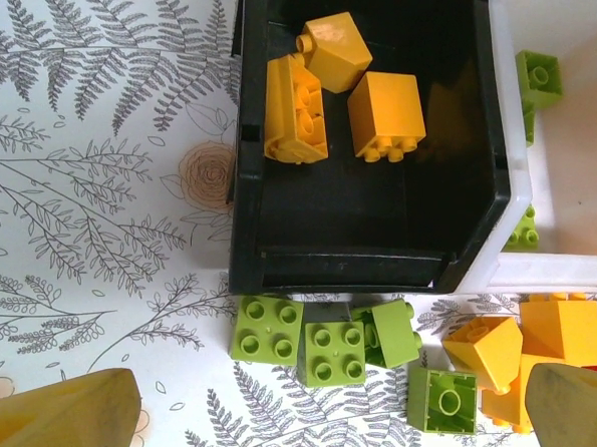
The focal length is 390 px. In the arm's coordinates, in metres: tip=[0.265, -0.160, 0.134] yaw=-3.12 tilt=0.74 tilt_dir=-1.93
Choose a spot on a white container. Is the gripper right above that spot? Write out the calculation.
White container: pixel (585, 155)
Where the gripper would land: (263, 359)
Gap right in the picture ≈ 0.211 m
Gap up in the picture ≈ 0.124 m
Picture right, in the arm's axes = (cos(yaw), sin(yaw)) = (cos(-3.12), sin(-3.12)) = (-1.000, -0.022)
Picture up, in the arm's axes = (-sin(yaw), cos(yaw)) = (0.022, -1.000)
Move = gap right * picture right + gap up * picture up = 0.211 * (-1.000, -0.022) + 0.124 * (0.022, -1.000) = (-0.208, -0.129) m
New position = tip + move = (0.265, -0.160) + (-0.208, -0.129) = (0.057, -0.289) m
Length of the move = sqrt((-0.208)^2 + (-0.129)^2) = 0.245 m
Lined up (within 0.02 m)? 0.245 >= 0.02, so no
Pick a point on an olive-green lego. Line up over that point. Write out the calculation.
Olive-green lego: pixel (268, 321)
Where the gripper would land: (263, 359)
Gap right in the picture ≈ 0.002 m
Gap up in the picture ≈ 0.017 m
Picture right, in the arm's axes = (cos(yaw), sin(yaw)) = (cos(-3.12), sin(-3.12)) = (-1.000, -0.022)
Picture up, in the arm's axes = (-sin(yaw), cos(yaw)) = (0.022, -1.000)
Move = gap right * picture right + gap up * picture up = 0.002 * (-1.000, -0.022) + 0.017 * (0.022, -1.000) = (-0.002, -0.017) m
New position = tip + move = (0.265, -0.160) + (-0.002, -0.017) = (0.263, -0.177) m
Length of the move = sqrt((-0.002)^2 + (-0.017)^2) = 0.017 m
Lined up to begin with (within 0.02 m)? 0.017 < 0.02, so yes
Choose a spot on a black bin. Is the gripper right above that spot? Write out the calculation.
Black bin: pixel (337, 225)
Where the gripper would land: (263, 359)
Gap right in the picture ≈ 0.045 m
Gap up in the picture ≈ 0.073 m
Picture right, in the arm's axes = (cos(yaw), sin(yaw)) = (cos(-3.12), sin(-3.12)) = (-1.000, -0.022)
Picture up, in the arm's axes = (-sin(yaw), cos(yaw)) = (0.022, -1.000)
Move = gap right * picture right + gap up * picture up = 0.045 * (-1.000, -0.022) + 0.073 * (0.022, -1.000) = (-0.043, -0.074) m
New position = tip + move = (0.265, -0.160) + (-0.043, -0.074) = (0.222, -0.234) m
Length of the move = sqrt((-0.043)^2 + (-0.074)^2) = 0.086 m
Lined up (within 0.02 m)? 0.086 >= 0.02, so no
